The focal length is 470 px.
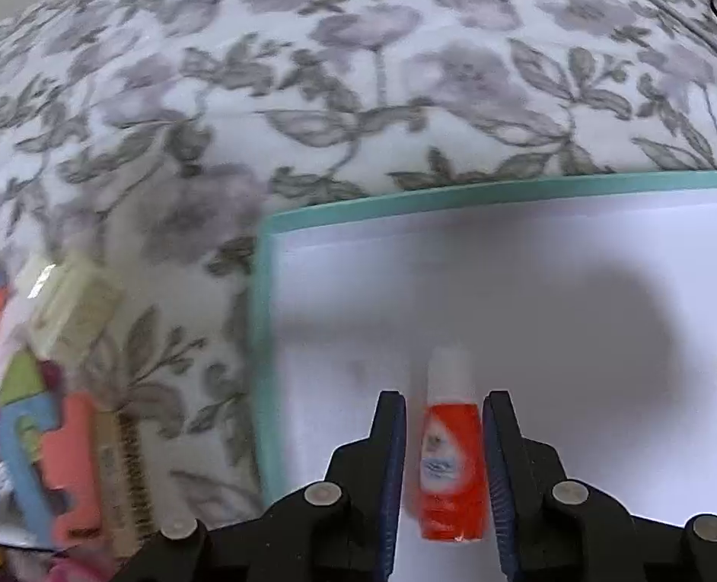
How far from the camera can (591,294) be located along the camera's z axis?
0.19 m

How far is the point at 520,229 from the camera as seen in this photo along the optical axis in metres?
0.21

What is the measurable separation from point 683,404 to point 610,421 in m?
0.04

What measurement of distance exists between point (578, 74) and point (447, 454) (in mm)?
230

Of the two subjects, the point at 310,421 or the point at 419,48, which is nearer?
the point at 310,421

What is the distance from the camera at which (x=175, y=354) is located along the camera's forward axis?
21.0cm

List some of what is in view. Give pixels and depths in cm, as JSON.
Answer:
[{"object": "blurred red glue bottle", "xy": [450, 475], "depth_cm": 15.6}, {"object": "teal-rimmed tray", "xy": [262, 342], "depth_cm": 18.0}]

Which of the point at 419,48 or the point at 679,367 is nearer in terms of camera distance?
the point at 679,367

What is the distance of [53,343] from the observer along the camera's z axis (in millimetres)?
187

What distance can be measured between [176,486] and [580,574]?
0.18 metres

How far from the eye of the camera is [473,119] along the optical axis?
0.762 ft

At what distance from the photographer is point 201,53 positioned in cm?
27.6

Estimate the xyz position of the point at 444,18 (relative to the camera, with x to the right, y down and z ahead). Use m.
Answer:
(0.050, -0.178, 0.264)

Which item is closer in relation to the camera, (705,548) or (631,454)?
(705,548)

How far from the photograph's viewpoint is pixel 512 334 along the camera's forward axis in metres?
0.19

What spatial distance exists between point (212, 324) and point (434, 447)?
0.379 feet

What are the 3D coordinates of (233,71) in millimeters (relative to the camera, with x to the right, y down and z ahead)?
(-83, -135, 264)

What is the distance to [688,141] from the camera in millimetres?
219
